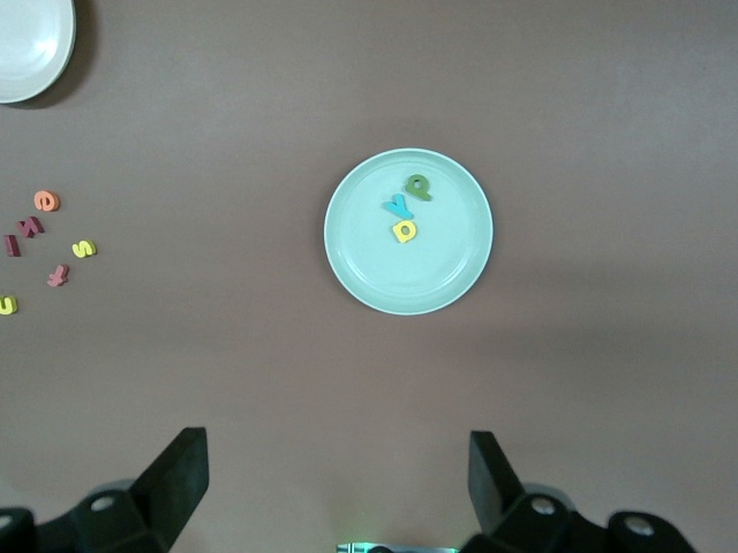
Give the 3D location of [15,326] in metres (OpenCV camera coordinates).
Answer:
(-0.489, 0.066, 0.606)

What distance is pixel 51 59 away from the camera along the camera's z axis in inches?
20.15

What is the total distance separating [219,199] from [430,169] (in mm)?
261

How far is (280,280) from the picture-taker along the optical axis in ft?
1.88

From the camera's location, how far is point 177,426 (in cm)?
63.2

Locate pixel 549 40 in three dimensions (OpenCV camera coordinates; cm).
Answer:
(19.8, -26.5, 49.3)

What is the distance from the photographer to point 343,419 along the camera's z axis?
618 mm

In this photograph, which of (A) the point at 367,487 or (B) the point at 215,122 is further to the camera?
(A) the point at 367,487

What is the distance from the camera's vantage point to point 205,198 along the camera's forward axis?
552mm

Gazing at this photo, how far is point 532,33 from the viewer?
0.49m

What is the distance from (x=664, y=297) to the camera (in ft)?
1.83

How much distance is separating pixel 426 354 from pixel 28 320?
542mm

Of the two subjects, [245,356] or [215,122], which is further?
[245,356]

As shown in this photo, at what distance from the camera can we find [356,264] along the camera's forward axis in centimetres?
55.8

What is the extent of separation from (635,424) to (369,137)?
51.7 centimetres

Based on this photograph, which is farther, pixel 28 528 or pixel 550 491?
pixel 550 491

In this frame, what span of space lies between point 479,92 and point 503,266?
0.21 metres
